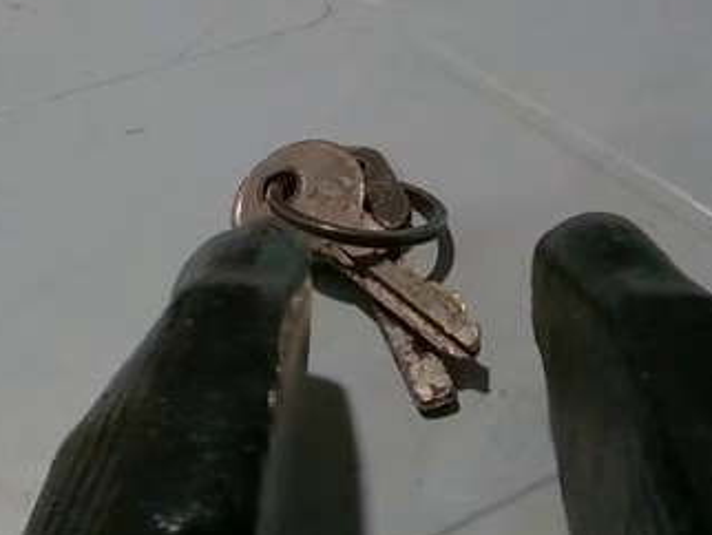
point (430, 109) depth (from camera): 16.0 centimeters
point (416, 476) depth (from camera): 10.4 centimeters
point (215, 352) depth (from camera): 7.9 centimeters
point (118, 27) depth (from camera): 18.3 centimeters
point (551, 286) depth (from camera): 10.9 centimeters
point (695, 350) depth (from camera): 7.8 centimeters
